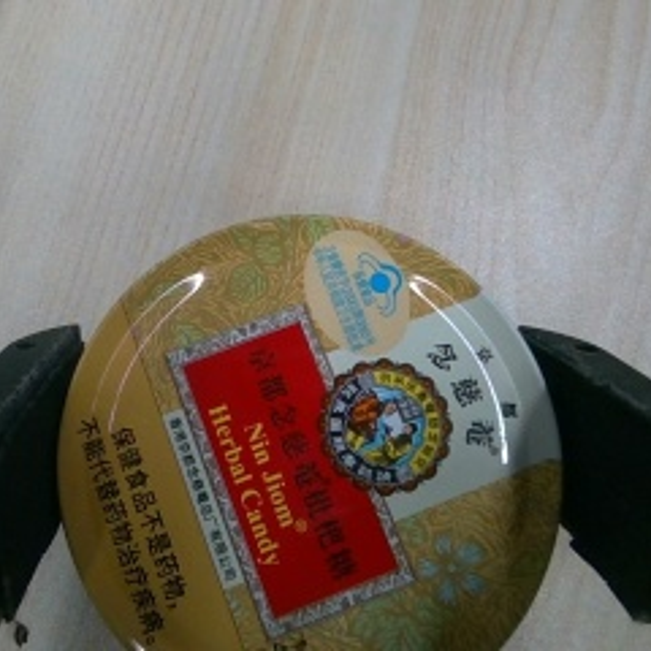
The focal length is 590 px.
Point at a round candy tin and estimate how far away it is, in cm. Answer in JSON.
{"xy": [310, 462], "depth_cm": 8.1}
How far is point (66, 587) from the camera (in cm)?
10.0
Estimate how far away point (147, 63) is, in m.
0.120
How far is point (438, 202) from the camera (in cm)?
11.4
